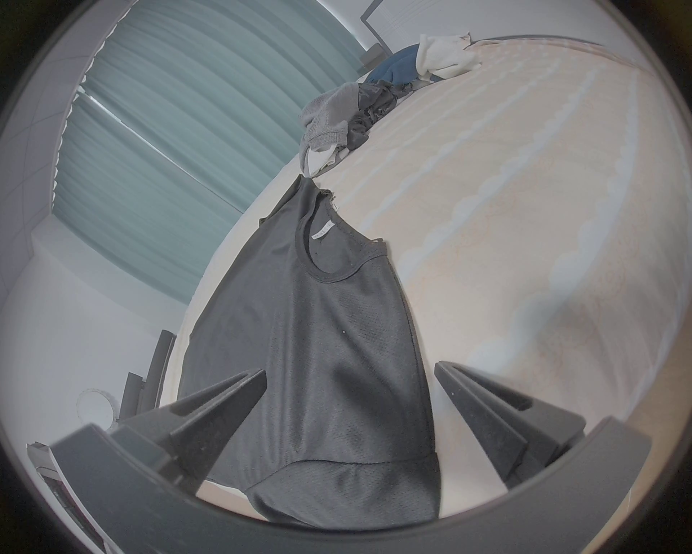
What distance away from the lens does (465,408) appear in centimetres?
5.7

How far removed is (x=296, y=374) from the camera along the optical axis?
0.132 meters

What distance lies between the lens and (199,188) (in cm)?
129.8

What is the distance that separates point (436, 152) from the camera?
0.164 metres

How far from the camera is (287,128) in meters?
1.183

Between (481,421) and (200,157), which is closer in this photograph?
(481,421)

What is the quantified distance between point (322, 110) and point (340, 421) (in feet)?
1.505

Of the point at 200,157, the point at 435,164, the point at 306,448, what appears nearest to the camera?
the point at 306,448

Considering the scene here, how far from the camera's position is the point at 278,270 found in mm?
247

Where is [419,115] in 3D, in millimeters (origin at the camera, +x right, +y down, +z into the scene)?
(123, -270, 238)

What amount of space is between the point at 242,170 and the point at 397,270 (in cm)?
172.8

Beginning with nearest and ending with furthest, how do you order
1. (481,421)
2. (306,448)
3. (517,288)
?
(481,421) < (517,288) < (306,448)

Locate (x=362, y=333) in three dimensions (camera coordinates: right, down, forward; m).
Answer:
(0.011, 0.037, 0.118)

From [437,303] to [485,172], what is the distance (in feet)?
0.373

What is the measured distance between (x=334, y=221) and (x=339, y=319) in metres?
0.127

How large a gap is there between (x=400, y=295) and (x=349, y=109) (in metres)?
0.424

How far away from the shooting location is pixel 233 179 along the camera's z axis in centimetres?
134.0

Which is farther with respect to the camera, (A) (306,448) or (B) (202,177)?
(B) (202,177)

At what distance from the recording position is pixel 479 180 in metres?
0.114

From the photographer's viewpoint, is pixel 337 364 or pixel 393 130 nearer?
pixel 337 364

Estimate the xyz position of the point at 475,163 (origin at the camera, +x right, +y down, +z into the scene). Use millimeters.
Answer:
(110, -96, 123)

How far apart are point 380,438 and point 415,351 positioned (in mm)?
50

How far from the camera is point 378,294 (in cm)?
12.5
